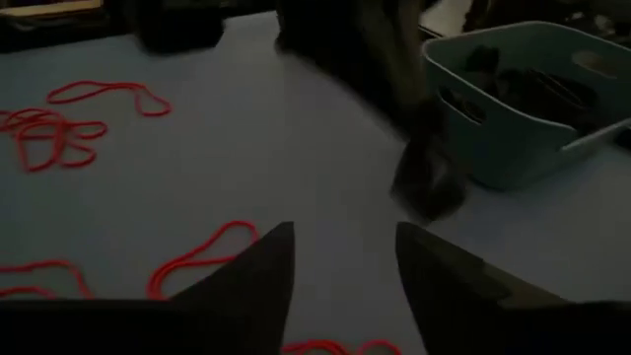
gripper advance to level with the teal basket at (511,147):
13.1 cm.
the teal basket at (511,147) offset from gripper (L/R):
Right 12.9 cm.
